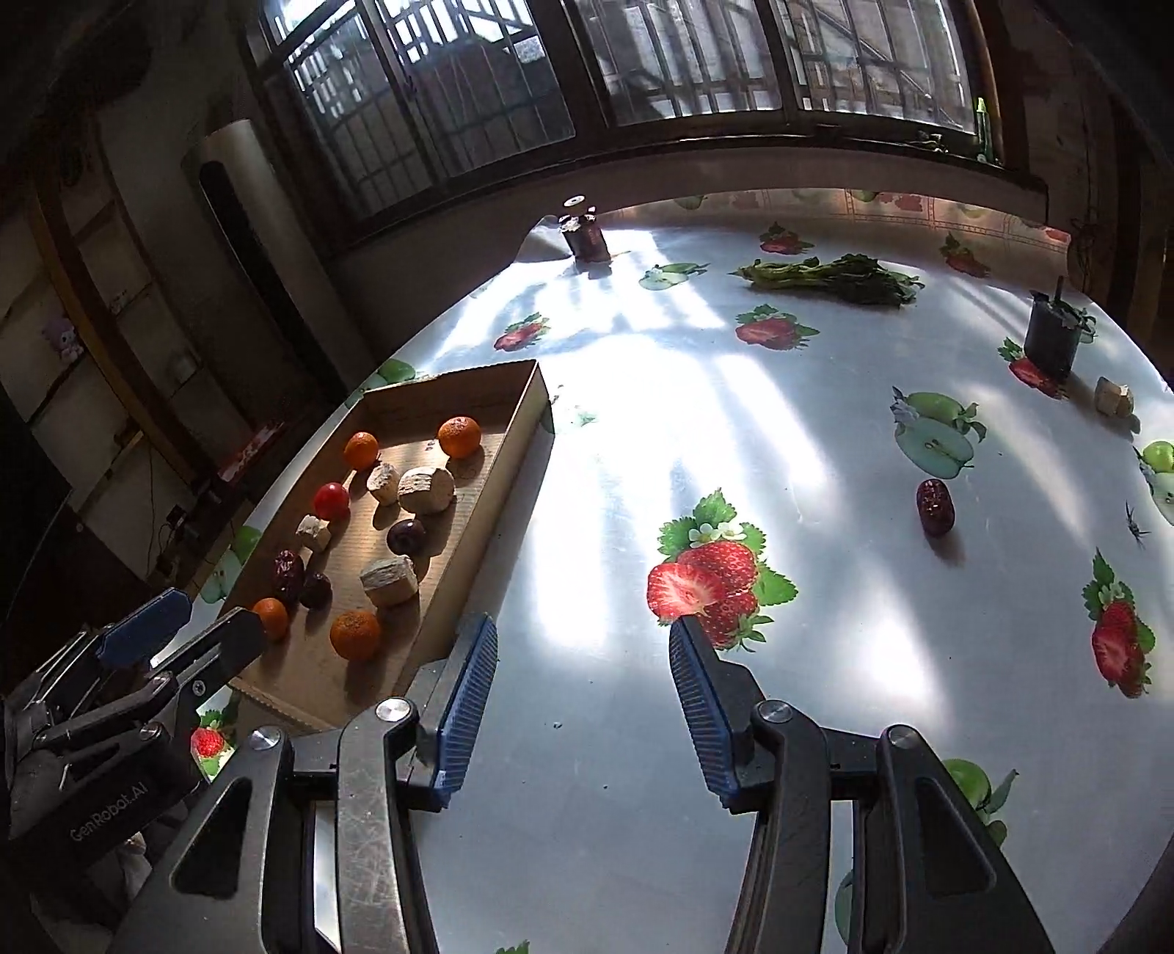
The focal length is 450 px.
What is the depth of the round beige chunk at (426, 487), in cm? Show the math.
Real size: about 3.1 cm
Endpoints: (426, 467), (426, 514)
Size in pixels = 514 - 467 = 47 px
Depth = focal length * real size / size in pixels = 450 * 3.1 / 47 = 29.7 cm
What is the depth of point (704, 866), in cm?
12.9
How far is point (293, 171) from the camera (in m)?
1.265
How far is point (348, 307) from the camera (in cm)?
183.2
